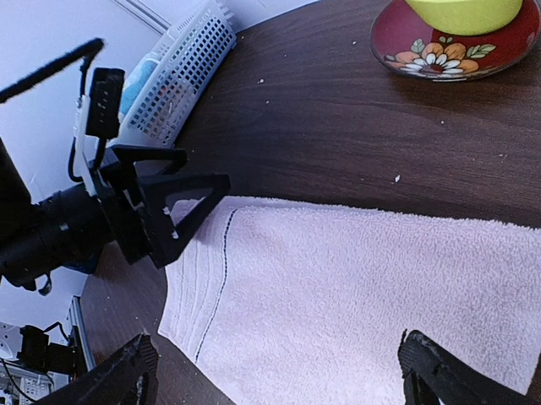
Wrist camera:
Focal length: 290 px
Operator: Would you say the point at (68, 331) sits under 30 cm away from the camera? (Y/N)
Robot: N
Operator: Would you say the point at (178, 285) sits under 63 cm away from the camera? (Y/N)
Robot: Y
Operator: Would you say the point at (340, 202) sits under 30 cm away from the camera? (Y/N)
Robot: Y
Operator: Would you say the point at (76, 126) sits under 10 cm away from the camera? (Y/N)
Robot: N
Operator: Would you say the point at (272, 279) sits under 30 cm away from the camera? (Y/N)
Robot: Y
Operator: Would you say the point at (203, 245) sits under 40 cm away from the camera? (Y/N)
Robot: Y
